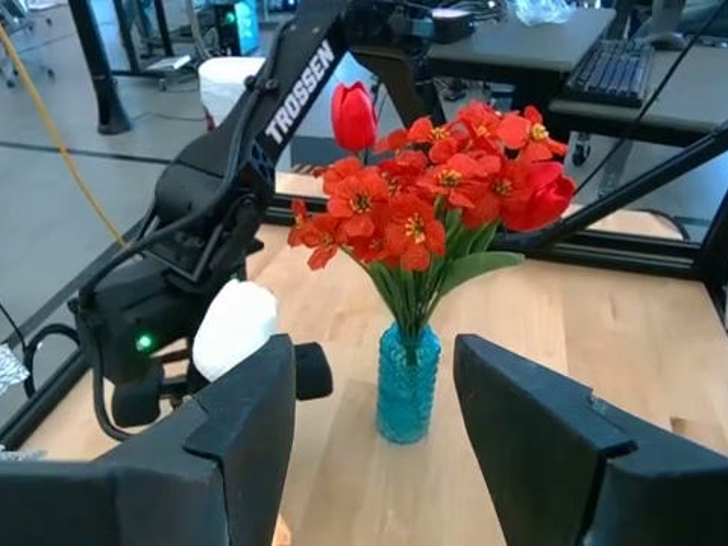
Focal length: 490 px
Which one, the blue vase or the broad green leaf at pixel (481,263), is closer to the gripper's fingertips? The broad green leaf
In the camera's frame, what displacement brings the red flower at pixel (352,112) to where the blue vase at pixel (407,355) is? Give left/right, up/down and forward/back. 5 cm right, 18 cm down, 10 cm forward
